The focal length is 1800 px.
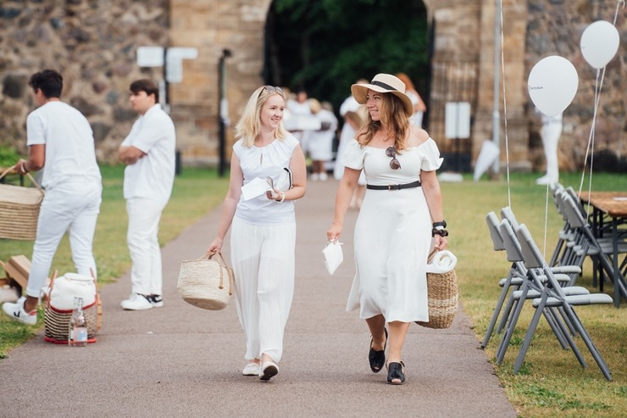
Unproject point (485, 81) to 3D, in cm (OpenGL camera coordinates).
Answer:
(371, 273, -3861)

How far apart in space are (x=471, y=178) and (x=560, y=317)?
22925mm

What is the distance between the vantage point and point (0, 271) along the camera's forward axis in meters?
17.3

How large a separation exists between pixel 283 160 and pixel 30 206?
366cm

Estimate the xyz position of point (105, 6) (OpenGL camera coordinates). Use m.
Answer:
(-4.65, 4.53, -40.15)

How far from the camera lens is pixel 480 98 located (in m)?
38.6

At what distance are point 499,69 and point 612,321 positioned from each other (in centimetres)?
2467

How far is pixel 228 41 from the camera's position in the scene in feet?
131

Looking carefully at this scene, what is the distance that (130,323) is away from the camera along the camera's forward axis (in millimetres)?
13569

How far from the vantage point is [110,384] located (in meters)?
10.3

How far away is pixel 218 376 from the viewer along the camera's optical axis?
35.1 feet

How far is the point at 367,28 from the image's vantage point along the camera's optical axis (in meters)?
54.0

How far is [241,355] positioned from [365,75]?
4368 centimetres

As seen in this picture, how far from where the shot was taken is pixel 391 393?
9.98 meters

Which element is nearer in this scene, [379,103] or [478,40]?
[379,103]

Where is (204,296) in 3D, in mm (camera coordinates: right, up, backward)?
(-624, -500, -10292)

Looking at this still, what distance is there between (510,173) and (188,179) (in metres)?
6.66

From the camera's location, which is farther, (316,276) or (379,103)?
(316,276)

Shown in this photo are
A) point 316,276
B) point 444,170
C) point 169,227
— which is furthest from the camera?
point 444,170

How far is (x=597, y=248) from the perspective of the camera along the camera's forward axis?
14.7m

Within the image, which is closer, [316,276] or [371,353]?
[371,353]

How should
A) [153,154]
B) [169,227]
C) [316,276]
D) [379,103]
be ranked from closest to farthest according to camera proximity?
[379,103], [153,154], [316,276], [169,227]

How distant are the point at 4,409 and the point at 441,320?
260cm
